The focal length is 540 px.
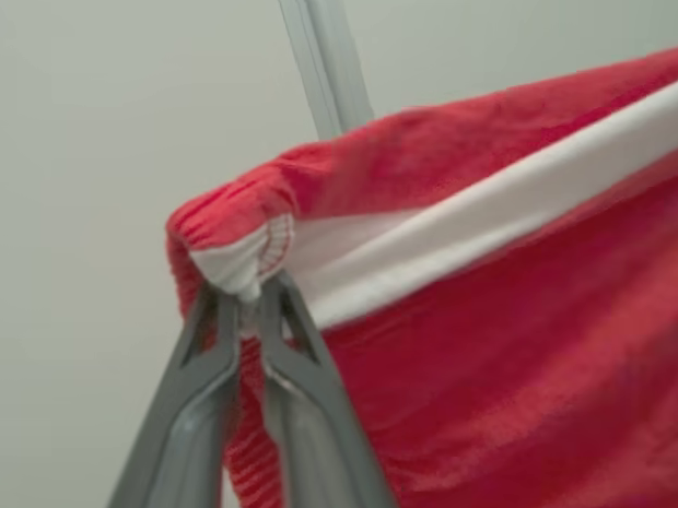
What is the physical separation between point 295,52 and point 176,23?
99 millimetres

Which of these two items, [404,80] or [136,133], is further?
[404,80]

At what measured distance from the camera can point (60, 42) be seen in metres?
0.35

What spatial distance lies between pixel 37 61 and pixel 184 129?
11.4 centimetres

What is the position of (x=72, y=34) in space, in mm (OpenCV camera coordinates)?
(-190, -157, 356)

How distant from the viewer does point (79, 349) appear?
392mm

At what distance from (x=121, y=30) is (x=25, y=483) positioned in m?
0.35

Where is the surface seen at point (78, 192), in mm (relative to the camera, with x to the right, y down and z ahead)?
(-188, -43, 370)

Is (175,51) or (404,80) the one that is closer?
(175,51)

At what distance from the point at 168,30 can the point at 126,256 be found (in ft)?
0.57

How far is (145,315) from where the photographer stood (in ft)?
1.34

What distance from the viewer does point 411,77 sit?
46.4cm

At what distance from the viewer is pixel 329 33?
441 mm

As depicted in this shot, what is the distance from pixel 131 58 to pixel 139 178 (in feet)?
0.29

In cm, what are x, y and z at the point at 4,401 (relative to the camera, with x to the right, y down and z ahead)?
(-24.3, 11.0, 37.5)

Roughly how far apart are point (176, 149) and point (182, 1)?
11.4 centimetres

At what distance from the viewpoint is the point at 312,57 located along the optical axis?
17.29 inches

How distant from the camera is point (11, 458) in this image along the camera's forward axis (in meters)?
0.38

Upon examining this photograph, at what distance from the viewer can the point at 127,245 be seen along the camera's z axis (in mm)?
392

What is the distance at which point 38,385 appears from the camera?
38.4 cm
